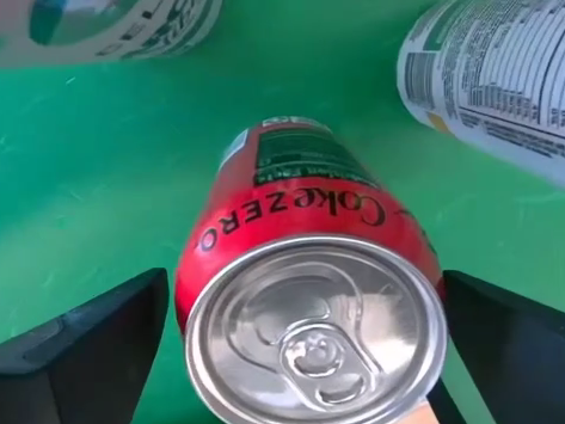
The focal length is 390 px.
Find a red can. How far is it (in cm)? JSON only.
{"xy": [309, 266], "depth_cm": 7.9}
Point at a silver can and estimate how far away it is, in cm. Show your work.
Pixel: (315, 340)
Edge pixels: (186, 332), (446, 332)
Apparent size = 446 − 186 = 260 px
Real size ≈ 5.5 cm
Distance from the camera = focal length × real size ÷ apparent size = 390 × 5.5 ÷ 260 = 8.2 cm
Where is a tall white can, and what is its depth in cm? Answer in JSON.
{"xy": [522, 77], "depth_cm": 8.9}
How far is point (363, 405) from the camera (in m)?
0.089
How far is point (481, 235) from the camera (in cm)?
20.1
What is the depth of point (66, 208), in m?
0.196
